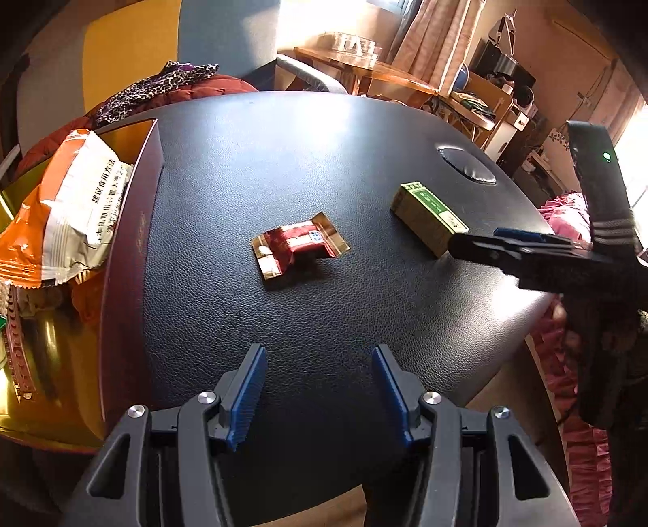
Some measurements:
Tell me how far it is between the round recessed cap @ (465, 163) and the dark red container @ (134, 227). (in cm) 51.3 cm
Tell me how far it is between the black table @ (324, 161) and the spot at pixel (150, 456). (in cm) 29.0 cm
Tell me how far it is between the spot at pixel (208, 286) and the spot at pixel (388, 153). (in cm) 29.4 cm
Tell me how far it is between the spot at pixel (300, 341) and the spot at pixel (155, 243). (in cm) 13.5 cm
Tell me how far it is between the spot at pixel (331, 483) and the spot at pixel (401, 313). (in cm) 12.6 cm
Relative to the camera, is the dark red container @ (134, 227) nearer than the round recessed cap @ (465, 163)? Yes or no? Yes
